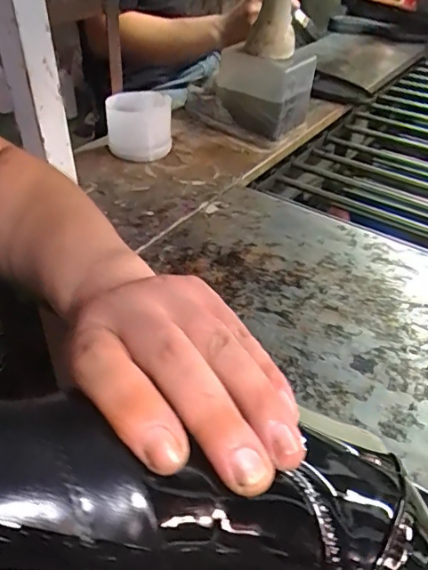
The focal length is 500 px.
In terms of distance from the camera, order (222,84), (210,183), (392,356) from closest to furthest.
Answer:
(392,356), (210,183), (222,84)

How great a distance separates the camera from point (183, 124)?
88.5 centimetres

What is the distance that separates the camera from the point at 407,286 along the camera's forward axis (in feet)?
1.73

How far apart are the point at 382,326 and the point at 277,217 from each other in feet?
0.69

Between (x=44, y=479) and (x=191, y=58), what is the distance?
46.71 inches

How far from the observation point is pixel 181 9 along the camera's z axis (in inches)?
47.69

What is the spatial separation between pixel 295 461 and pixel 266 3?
732 mm

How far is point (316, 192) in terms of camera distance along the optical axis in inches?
32.37

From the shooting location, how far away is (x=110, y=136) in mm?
735

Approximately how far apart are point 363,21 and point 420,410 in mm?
1500

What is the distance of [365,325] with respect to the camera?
18.83 inches

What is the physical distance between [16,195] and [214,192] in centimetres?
35.5

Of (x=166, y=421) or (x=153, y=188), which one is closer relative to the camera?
(x=166, y=421)

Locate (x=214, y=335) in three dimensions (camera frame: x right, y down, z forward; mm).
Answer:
(0, 20, 201)

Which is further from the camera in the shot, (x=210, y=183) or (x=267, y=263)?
(x=210, y=183)

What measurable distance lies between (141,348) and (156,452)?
0.04 m

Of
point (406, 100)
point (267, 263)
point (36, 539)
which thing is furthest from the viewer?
point (406, 100)

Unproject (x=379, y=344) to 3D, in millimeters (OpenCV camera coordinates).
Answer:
(151, 55, 458)

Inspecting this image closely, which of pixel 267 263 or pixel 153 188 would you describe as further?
pixel 153 188

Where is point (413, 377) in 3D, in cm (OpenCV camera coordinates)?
(17.1, 8.0, 43.0)

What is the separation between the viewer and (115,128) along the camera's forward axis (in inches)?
28.86

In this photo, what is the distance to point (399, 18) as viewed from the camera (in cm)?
148.3

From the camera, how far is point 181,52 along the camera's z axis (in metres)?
1.19
